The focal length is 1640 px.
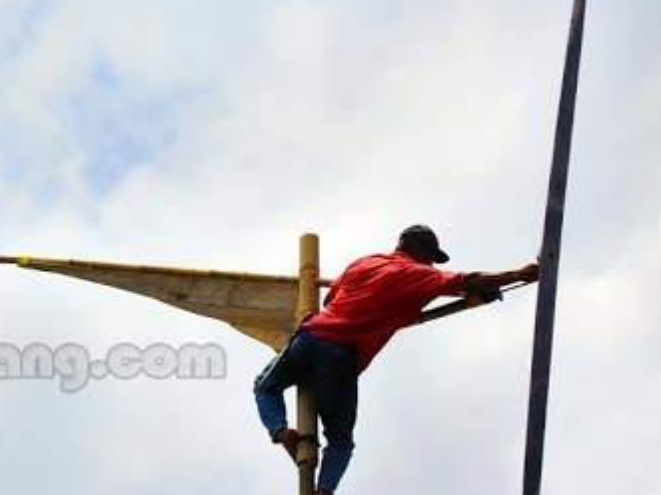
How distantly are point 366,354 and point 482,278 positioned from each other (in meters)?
0.91

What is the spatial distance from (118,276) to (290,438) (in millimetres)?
1734

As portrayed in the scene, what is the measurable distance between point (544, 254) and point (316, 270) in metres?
1.86

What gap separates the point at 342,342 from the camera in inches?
423

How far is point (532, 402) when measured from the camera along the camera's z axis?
9921 millimetres

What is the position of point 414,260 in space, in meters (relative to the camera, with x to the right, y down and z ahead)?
(0.58, 0.09, 11.27)

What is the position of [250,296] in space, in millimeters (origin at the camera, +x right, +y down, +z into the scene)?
(-554, 339, 11365)

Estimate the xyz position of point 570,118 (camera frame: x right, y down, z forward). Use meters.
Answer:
(1.51, -0.81, 10.33)

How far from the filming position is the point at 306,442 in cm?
1063

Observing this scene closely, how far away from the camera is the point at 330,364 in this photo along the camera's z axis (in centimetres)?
1070

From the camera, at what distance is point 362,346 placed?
10.8 m

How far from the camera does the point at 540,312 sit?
396 inches

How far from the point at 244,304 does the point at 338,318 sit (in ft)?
2.79

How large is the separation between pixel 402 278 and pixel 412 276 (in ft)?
0.22

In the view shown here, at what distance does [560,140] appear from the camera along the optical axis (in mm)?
10309

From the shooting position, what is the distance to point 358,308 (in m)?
10.8

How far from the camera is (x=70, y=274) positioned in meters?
11.3

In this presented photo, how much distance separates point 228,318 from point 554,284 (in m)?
2.44
